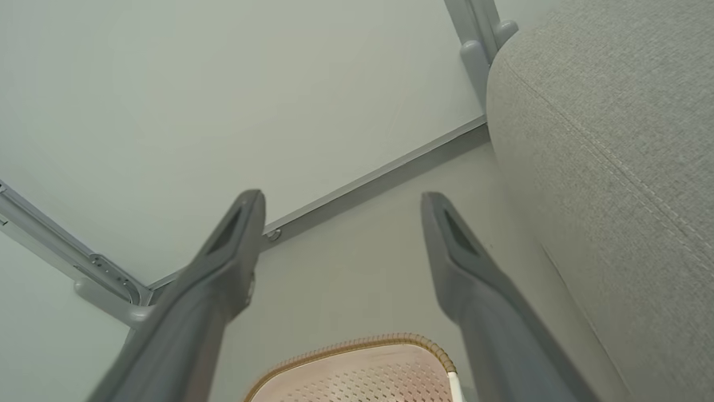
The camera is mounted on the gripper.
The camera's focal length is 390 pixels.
Input: How far is it from point (636,33) over to point (494,210) (millimeters)?
Output: about 437 mm
Input: Depth reading at point (494,210) (millimeters)?
Output: about 720 mm
Input: What depth does the camera see point (156,208) at (millimeters)?
Output: about 851 mm
Input: When you look at this picture and think about how far things are from the camera, which would you say is nearer, point (702,212) or point (92,273)?
Output: point (702,212)
Input: Which has the lower depth value, point (636,33) or point (457,89)?
Output: point (636,33)
